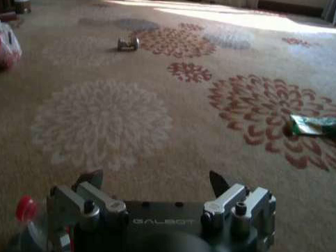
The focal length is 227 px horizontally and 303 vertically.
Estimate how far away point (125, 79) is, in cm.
93.8
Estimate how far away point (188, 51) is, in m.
1.31
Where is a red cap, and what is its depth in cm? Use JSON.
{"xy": [26, 208], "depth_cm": 38.5}
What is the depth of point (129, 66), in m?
1.05
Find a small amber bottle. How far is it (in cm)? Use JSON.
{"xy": [127, 44], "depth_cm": 123.4}
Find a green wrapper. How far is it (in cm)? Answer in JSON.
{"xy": [328, 125], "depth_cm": 71.1}
